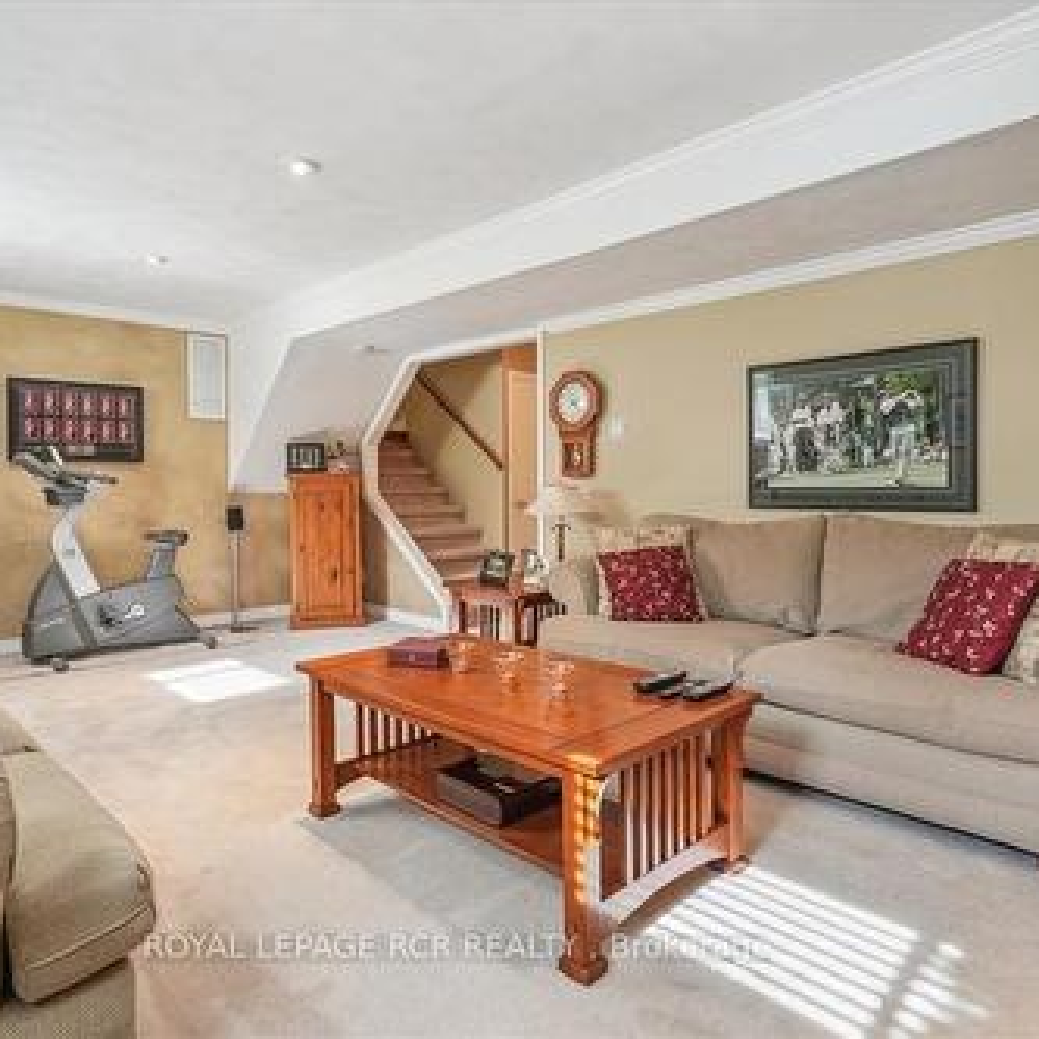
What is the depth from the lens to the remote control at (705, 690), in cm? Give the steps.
Edge pixels: (683, 698), (732, 682)
Real size across the line of sight ≈ 15.0 cm
Apparent size = √((732 - 683)² + (698 - 682)²) = 52 px
Focal length ≈ 770 px
Depth = focal length · real size / apparent size = 770 · 15.0 / 52 = 222.1 cm
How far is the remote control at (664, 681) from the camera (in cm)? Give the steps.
Edge pixels: (634, 689), (687, 676)
Real size across the line of sight ≈ 16.5 cm
Apparent size = √((687 - 634)² + (689 - 676)²) = 55 px
Depth = focal length · real size / apparent size = 770 · 16.5 / 55 = 231.0 cm
